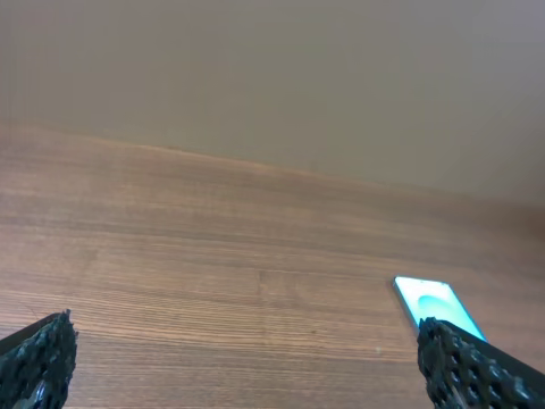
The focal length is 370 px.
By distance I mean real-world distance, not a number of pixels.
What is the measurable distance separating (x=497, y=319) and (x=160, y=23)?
1.862 ft

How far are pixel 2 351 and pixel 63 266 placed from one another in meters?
0.300

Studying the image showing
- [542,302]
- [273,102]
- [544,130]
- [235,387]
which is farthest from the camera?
[544,130]

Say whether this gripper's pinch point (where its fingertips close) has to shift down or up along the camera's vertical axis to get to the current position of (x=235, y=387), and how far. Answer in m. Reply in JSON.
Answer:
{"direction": "down", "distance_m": 0.101}

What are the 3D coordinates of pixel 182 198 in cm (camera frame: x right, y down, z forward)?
(-12.0, -0.8, 48.3)

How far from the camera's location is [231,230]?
0.446 m

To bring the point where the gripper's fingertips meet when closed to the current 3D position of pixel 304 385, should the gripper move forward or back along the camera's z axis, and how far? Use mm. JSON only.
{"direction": "forward", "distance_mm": 190}

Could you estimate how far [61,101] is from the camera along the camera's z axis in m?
0.550

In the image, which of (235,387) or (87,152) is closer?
(235,387)

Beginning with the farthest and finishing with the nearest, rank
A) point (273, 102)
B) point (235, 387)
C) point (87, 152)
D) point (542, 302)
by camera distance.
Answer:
point (273, 102) > point (87, 152) > point (542, 302) > point (235, 387)

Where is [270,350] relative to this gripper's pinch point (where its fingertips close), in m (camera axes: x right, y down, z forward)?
(0.004, 0.087, 0.211)

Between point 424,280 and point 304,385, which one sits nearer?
point 304,385

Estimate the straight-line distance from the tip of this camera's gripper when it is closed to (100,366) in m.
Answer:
0.217

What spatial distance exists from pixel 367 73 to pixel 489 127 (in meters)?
0.257

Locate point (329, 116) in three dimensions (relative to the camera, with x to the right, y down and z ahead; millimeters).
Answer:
(94, -146, 615)

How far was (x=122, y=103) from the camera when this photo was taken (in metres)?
0.563

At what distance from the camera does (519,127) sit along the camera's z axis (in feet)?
2.196

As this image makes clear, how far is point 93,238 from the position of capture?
1.230ft

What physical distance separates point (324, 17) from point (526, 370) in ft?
1.822

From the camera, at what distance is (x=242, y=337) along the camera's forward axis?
1.019 ft

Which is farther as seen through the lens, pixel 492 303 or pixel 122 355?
pixel 492 303

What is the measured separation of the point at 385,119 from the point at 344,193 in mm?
146

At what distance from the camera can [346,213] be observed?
1.815ft

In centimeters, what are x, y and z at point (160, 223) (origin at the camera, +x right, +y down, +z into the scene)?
(-13.1, 2.2, 42.4)

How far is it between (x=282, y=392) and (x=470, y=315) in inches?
9.47

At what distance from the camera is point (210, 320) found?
318 mm

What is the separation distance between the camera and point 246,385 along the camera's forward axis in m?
0.273
